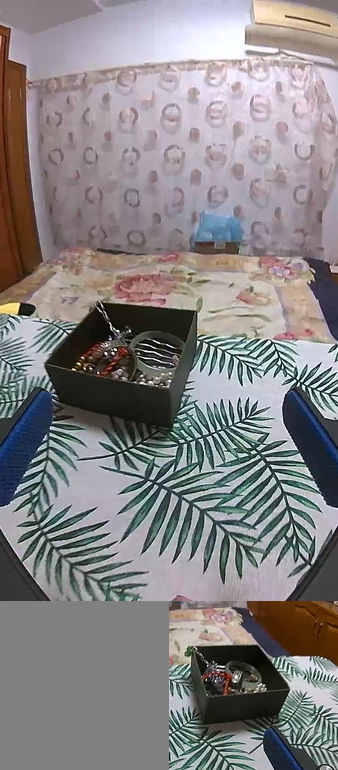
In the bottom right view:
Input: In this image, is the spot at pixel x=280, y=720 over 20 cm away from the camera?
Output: yes
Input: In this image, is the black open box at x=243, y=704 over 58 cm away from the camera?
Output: no
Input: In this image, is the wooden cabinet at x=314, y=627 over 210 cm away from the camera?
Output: no
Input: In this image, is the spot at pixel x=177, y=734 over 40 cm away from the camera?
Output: no
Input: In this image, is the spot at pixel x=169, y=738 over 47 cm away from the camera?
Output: no
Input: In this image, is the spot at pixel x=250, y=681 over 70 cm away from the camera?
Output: no
